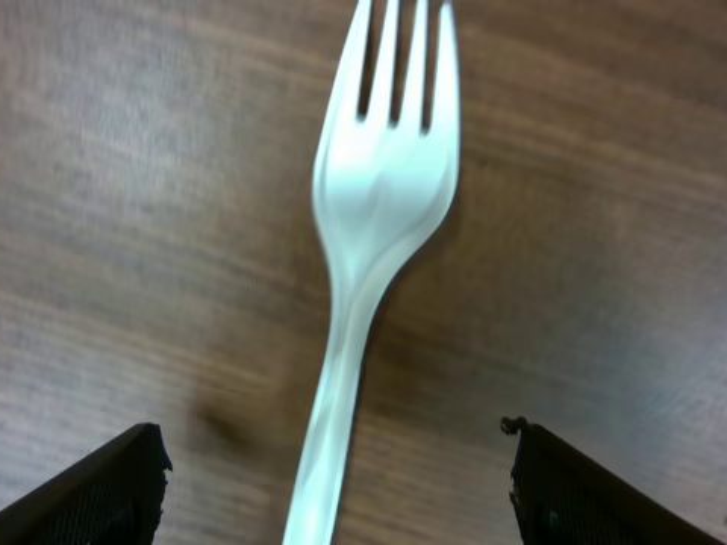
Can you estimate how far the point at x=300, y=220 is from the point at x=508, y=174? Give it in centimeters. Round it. 5 centimetres
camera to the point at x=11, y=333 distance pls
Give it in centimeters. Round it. 10 centimetres
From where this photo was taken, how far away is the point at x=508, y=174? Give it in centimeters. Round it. 11 centimetres
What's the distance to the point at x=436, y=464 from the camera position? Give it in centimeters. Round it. 12 centimetres
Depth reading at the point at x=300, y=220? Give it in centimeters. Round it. 11 centimetres
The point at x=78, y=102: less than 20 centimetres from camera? Yes
